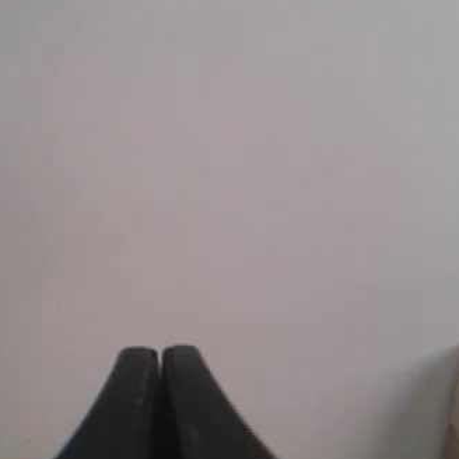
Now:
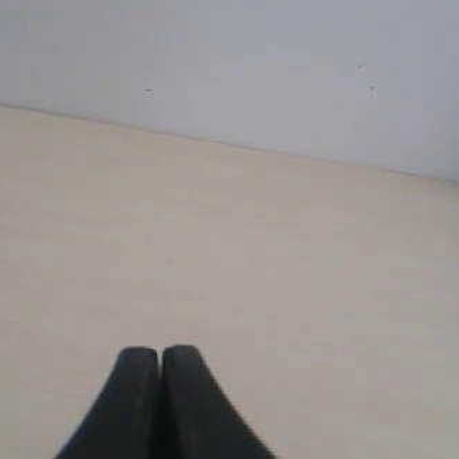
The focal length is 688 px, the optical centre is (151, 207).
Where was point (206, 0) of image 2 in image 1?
[81, 364]
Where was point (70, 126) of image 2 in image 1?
out of view
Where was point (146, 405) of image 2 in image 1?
on the gripper
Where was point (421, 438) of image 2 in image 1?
out of view
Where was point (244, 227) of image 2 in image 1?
out of view
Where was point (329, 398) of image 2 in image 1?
out of view
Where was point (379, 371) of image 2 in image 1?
out of view
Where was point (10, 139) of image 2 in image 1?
out of view
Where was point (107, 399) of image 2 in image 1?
on the gripper
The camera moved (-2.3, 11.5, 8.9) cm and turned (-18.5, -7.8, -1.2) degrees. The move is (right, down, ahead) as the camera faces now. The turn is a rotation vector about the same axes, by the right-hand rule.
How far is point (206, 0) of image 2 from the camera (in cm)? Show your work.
In image 1: (81, 364)
Lens distortion: small
With the camera's turn undone = (81, 364) rotated by (18.5, 7.8, 1.2) degrees = (175, 138)
Parallax in y = 138 - 0 = 138 px
Pixels from centre = 138 - 207 = -69 px
Depth = (focal length * move down - pixels from centre * move ahead) / parallax = (688 * 11.5 - (-69) * 8.9) / 138 = (7912 - (-614.1)) / 138 = 8526.1 / 138 = 61.8 cm
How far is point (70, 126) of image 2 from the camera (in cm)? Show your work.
In image 1: out of view, so can't triangulate
Depth ≈ 69.0 cm
